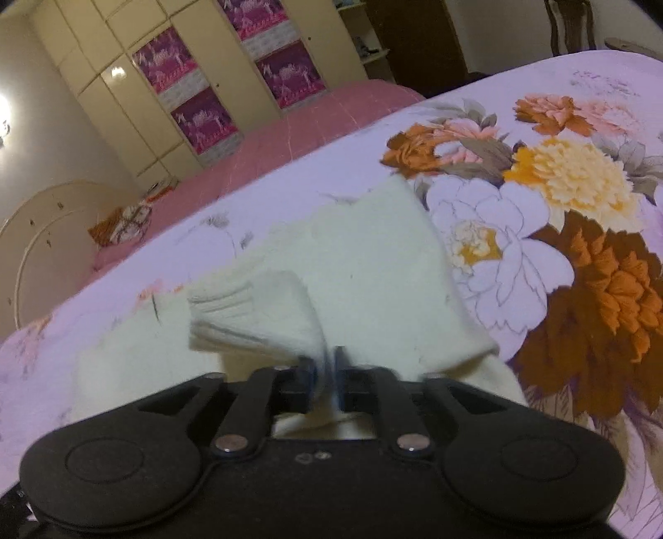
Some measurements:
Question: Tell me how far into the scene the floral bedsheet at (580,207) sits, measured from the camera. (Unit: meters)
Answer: Approximately 0.152 meters.

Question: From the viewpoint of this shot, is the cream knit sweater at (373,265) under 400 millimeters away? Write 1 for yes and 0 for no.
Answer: 1

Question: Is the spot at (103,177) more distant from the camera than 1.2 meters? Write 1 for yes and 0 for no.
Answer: 1

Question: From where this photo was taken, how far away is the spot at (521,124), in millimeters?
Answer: Approximately 234 millimeters.

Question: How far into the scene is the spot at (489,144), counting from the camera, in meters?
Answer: Approximately 0.235 meters.

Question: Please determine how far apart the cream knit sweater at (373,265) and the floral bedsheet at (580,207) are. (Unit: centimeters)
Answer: Approximately 15.4 centimeters.

